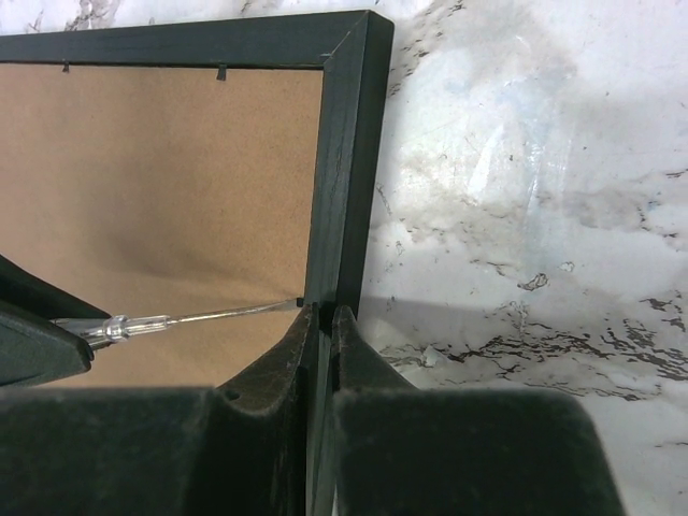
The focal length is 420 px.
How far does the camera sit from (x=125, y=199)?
22.1cm

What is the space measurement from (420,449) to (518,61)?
113 millimetres

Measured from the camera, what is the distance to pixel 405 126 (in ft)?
0.44

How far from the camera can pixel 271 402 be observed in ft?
0.23

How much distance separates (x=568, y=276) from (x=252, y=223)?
116 millimetres

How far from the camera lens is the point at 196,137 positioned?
18.2 cm

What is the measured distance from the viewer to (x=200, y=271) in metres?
0.20

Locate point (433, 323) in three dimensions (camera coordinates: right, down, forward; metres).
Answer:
(0.029, 0.021, 0.142)

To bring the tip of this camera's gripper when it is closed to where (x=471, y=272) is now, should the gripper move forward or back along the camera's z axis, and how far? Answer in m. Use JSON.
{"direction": "back", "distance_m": 0.018}

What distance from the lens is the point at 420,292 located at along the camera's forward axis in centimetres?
14.2

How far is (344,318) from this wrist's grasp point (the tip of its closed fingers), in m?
0.02

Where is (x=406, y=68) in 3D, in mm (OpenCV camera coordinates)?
(19, -61, 132)

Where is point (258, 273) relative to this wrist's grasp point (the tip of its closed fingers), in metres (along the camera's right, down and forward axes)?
(-0.031, -0.014, 0.026)

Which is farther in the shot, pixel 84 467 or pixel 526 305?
pixel 526 305

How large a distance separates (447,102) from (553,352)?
0.08 metres

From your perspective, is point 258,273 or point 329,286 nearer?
point 329,286

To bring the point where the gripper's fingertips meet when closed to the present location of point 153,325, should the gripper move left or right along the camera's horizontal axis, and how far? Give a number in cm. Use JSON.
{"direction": "left", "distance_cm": 7.1}

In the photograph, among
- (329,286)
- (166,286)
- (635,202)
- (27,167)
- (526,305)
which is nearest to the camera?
(635,202)

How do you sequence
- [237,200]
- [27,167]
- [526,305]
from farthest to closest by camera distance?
[27,167]
[237,200]
[526,305]

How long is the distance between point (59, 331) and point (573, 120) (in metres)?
0.18

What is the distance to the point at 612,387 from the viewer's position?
0.11 metres

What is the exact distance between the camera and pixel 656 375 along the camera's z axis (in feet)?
0.35

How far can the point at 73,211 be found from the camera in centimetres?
25.2

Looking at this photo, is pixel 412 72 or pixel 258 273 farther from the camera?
pixel 258 273

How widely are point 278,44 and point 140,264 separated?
141mm

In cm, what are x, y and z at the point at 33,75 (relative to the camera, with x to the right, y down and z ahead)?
(-18.8, -11.1, 25.0)

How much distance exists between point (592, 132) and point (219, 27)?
13.8 centimetres
